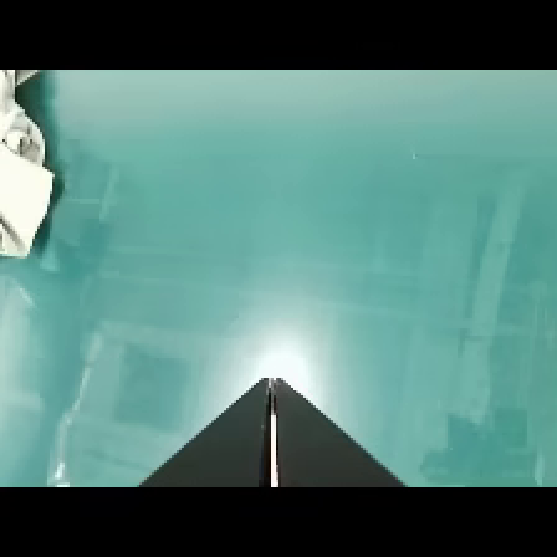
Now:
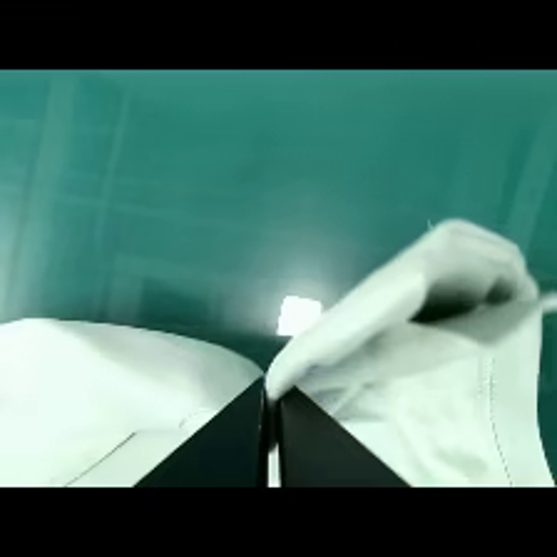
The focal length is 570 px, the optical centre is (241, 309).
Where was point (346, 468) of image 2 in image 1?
on the gripper
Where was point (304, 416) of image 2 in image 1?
on the gripper
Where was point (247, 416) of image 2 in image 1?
on the gripper
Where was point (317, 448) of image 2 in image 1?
on the gripper
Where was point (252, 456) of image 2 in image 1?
on the gripper
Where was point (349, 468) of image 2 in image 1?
on the gripper
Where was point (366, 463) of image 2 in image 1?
on the gripper
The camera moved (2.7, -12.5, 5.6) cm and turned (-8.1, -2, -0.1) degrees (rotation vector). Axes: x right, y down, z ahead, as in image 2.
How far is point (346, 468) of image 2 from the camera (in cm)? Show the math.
Match in image 1: it moves with the camera, so can't triangulate
Depth ≈ 10.9 cm
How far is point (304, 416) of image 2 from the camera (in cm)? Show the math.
Match in image 1: it moves with the camera, so can't triangulate
Depth ≈ 13.5 cm
